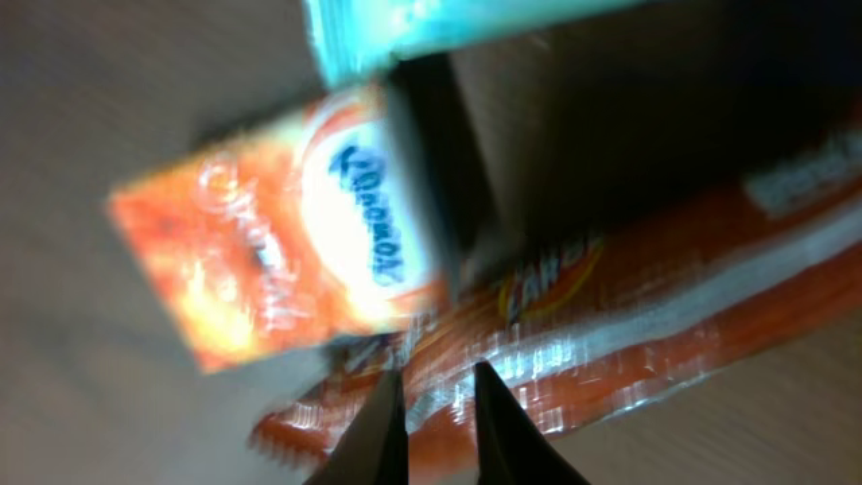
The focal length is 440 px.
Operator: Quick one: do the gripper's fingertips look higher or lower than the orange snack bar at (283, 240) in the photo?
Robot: lower
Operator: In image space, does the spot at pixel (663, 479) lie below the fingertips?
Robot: yes
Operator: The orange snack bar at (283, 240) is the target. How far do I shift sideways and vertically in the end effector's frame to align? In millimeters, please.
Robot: 36 to the left, 26 up
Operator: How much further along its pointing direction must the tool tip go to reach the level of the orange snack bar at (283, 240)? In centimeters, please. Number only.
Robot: 2.7
